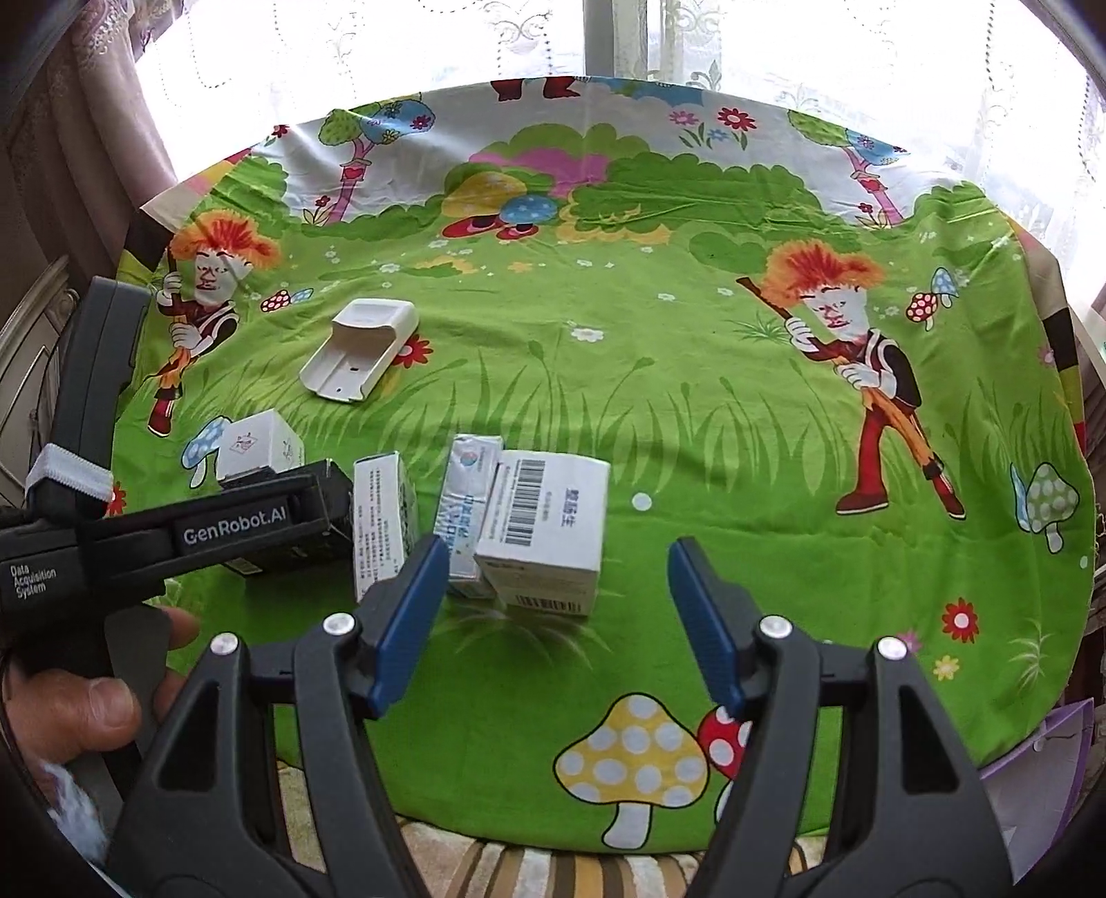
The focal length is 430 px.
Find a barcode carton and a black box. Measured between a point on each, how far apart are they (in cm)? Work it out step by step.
Barcode carton: at (546, 526), depth ≈ 12.9 cm
Black box: at (338, 490), depth ≈ 18.3 cm
Gap in the image plane ≈ 10.2 cm
Depth gap = 18.3 - 12.9 = 5.4 cm
Total distance = √(gap in the image plane² + depth gap²) = √(10.2² + 5.4²) = 11.5 cm
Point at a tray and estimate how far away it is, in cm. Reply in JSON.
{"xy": [359, 349], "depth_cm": 27.6}
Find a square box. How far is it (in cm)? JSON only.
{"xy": [259, 450], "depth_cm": 18.7}
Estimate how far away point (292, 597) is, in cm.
18.1
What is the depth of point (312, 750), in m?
0.04
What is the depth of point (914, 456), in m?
0.21
